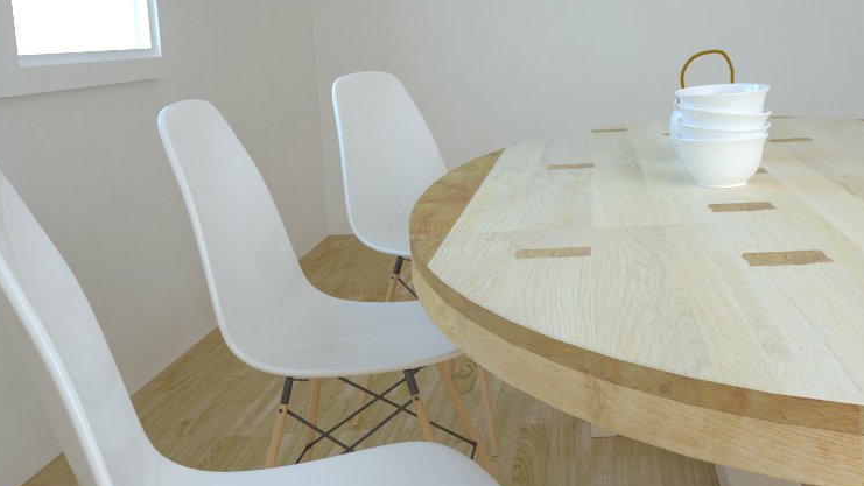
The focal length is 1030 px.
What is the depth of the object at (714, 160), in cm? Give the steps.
Endpoints: (673, 142), (766, 139)
Physical size ≈ 15.2 cm
Apparent size = √((766 - 673)² + (142 - 139)²) = 93 px
Distance from the camera = focal length · physical size / apparent size = 1030 · 15.2 / 93 = 168.3 cm
